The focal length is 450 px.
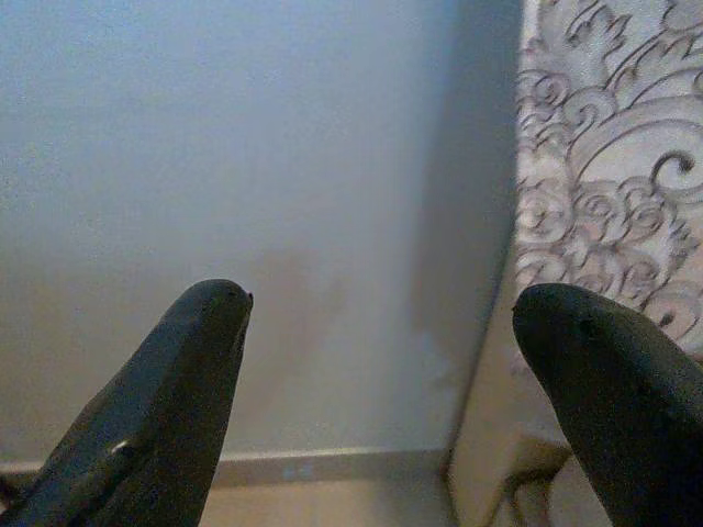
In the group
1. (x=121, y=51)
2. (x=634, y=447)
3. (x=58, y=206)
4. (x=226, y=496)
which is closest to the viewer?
(x=634, y=447)

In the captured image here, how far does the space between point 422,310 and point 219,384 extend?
503 millimetres

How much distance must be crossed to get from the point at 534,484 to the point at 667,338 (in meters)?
0.544

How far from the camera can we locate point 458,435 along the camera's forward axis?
740 millimetres

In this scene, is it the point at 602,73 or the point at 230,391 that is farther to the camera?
the point at 602,73

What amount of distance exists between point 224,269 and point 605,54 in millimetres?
417

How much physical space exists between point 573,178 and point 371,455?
70.0 centimetres

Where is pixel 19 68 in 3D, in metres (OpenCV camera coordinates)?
(-0.287, -0.164, 0.384)

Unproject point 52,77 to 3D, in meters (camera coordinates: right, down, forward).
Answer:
(-0.263, -0.159, 0.389)

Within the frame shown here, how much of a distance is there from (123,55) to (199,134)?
0.088 meters

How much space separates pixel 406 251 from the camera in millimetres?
514

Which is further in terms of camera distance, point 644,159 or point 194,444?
point 644,159

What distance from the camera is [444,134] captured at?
435 millimetres

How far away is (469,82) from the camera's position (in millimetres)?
406

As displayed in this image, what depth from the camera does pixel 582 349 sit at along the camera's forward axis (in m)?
0.079

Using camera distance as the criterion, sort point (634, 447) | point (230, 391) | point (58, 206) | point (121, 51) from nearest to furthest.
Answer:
point (634, 447), point (230, 391), point (121, 51), point (58, 206)

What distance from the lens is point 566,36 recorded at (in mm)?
239

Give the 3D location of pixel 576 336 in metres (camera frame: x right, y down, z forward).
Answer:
(0.041, 0.014, 0.081)

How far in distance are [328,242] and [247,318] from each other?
1.313ft

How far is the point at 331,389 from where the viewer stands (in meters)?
0.669

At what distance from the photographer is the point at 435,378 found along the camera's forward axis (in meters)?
0.668

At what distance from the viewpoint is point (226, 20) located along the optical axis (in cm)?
37.0

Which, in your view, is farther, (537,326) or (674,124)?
(674,124)
